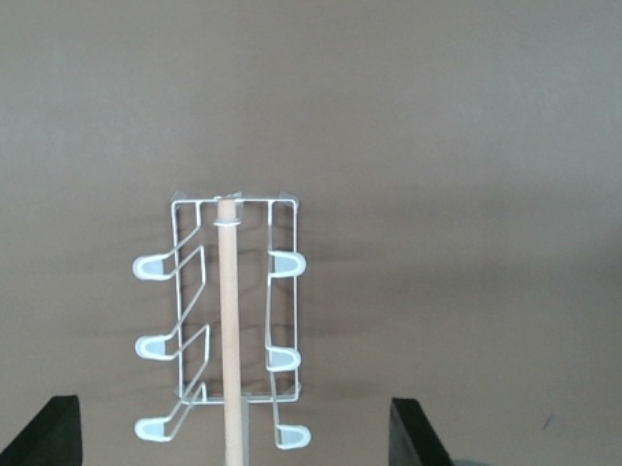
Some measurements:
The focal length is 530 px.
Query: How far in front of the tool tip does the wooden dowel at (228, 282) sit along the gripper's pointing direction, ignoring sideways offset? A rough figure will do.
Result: 240 mm
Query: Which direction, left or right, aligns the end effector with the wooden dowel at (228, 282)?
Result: Left
